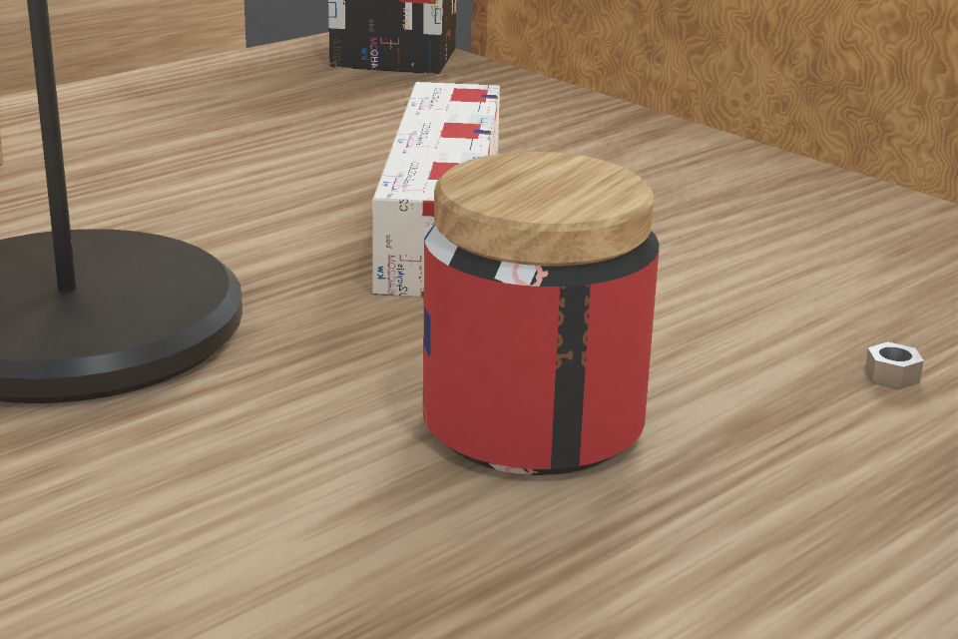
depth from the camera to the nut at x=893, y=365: 591 mm
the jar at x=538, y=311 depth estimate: 495 mm
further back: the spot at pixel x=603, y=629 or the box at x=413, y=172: the box at x=413, y=172
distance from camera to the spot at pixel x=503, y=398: 511 mm
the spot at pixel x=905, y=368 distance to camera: 591 mm
